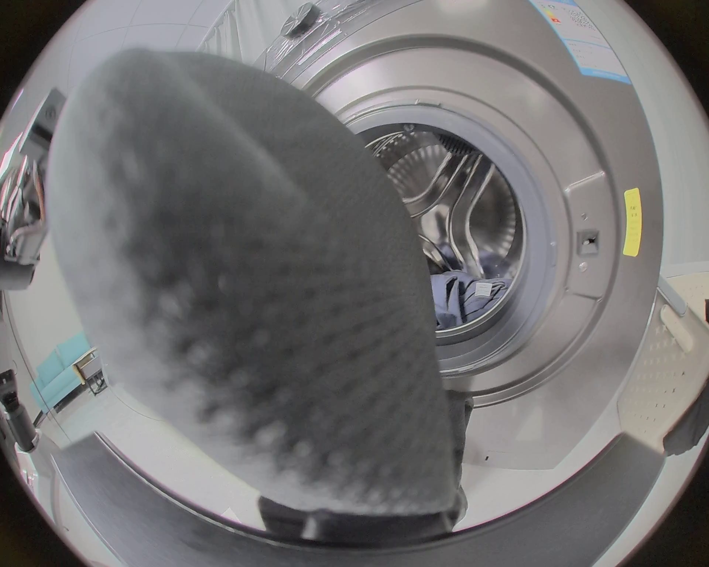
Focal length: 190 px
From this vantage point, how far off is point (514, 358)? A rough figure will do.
0.17 m.

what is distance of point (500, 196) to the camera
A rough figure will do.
0.34 m.

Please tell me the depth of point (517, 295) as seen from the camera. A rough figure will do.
0.17 m.

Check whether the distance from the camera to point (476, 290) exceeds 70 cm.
No.

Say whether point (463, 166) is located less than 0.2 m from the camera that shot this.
No.

